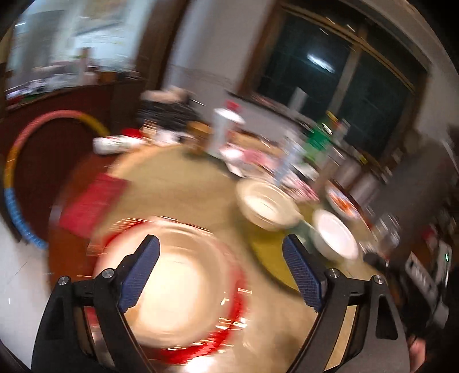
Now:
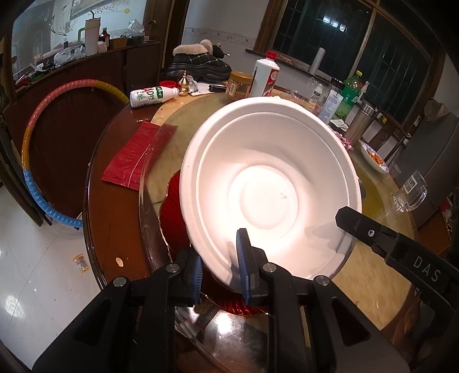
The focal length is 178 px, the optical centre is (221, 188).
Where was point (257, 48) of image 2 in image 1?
[238, 90]
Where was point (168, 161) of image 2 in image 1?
[117, 214]
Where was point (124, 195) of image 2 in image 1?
[76, 241]
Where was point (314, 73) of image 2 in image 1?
[292, 115]
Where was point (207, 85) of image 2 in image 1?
[172, 133]
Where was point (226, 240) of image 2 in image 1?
hidden
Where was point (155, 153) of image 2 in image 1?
[105, 207]
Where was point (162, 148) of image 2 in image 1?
[113, 202]
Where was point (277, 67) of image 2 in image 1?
[238, 119]
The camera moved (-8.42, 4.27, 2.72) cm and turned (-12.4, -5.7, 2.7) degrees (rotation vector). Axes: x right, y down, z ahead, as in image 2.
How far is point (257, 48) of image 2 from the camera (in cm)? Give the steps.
In image 1: (238, 90)
Lens distortion: too large to triangulate
Depth by eye: about 124.8 cm
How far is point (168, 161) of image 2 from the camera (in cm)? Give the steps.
In image 1: (117, 214)
Lens distortion: too large to triangulate
Depth by eye: about 30.8 cm
